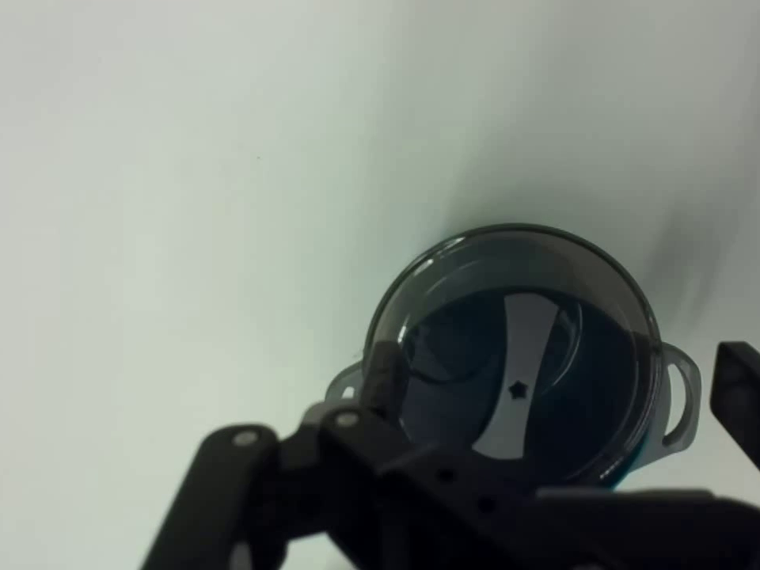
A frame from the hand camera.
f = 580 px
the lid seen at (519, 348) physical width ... 10.9 cm.
